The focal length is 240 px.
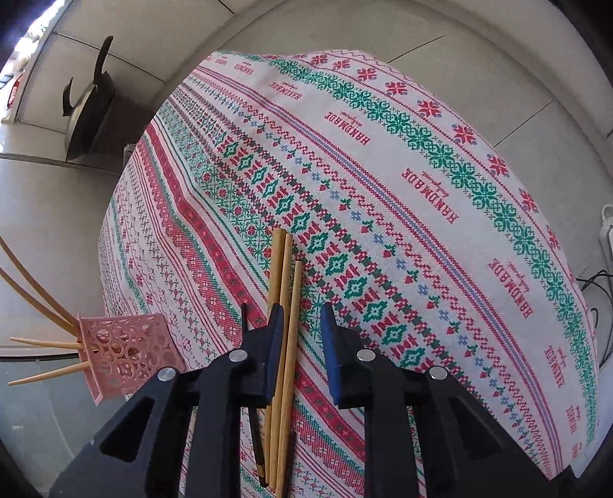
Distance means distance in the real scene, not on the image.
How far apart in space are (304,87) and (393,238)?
0.14 metres

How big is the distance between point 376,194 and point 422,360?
99 millimetres

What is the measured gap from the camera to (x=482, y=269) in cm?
9.9

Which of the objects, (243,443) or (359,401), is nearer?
(359,401)

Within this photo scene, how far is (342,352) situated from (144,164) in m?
0.33

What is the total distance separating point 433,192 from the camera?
0.11 m

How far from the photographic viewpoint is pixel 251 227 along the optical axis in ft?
0.55

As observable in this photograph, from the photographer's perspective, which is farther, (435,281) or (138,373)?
(138,373)

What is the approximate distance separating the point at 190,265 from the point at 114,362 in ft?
0.39

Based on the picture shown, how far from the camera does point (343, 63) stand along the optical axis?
0.15 meters

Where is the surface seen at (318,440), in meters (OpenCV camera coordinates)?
(0.012, 0.136, 0.131)

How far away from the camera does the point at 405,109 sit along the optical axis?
0.401 ft

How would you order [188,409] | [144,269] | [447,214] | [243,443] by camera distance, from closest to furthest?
[188,409] < [447,214] < [243,443] < [144,269]

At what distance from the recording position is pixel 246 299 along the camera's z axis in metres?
0.17

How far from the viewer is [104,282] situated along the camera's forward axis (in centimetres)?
33.1

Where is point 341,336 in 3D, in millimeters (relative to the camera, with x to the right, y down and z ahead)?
(15, 33, 90)

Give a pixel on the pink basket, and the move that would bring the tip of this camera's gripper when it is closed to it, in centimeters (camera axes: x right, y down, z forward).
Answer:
(127, 353), offset (-16.0, 5.3, 2.6)

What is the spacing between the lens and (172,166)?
0.706 feet
